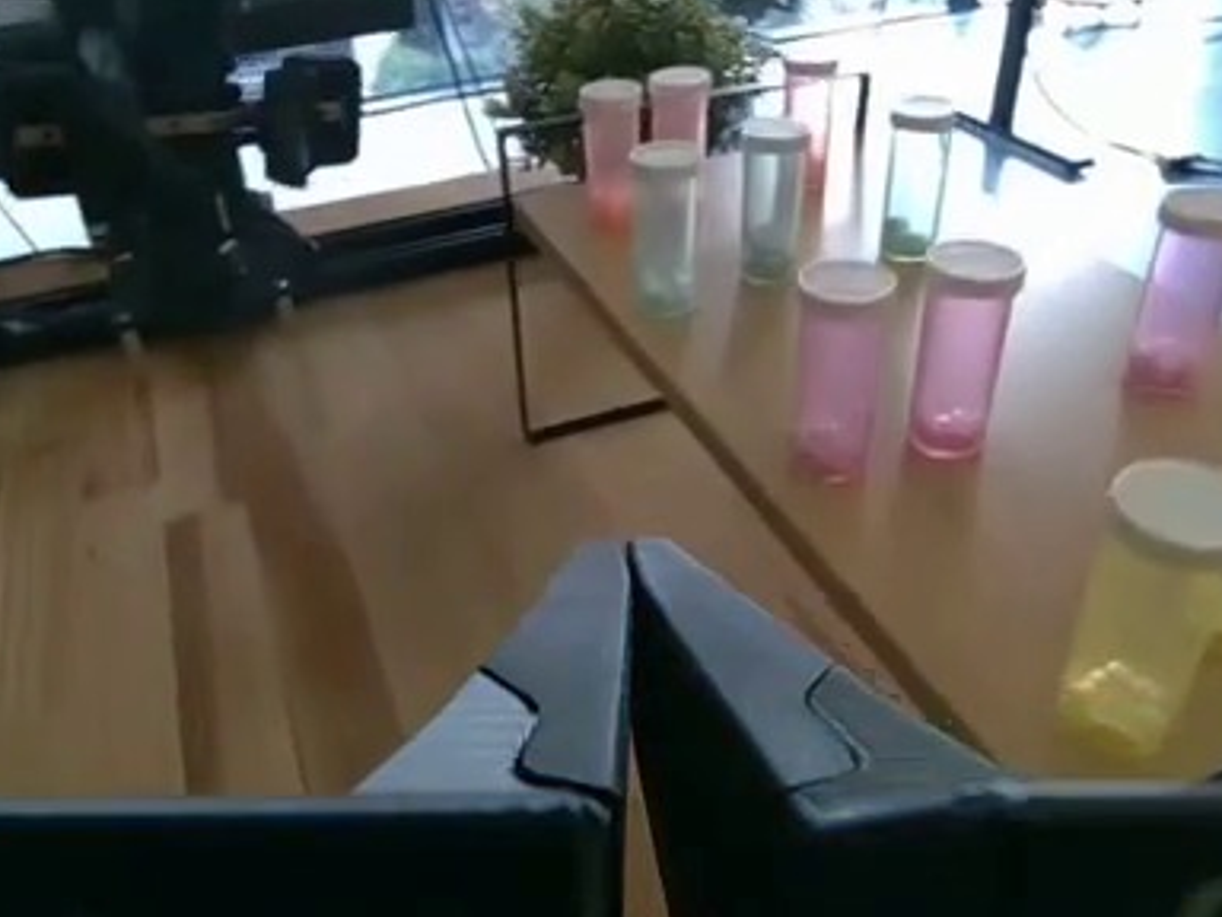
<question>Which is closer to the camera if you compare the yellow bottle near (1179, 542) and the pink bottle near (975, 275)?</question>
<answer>the yellow bottle</answer>
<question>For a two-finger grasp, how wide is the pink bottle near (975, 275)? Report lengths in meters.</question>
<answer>0.021 meters</answer>
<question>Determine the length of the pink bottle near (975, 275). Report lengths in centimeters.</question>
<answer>6.4 centimeters</answer>
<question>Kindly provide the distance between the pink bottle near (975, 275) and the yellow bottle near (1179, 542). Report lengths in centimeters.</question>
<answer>10.9 centimeters</answer>
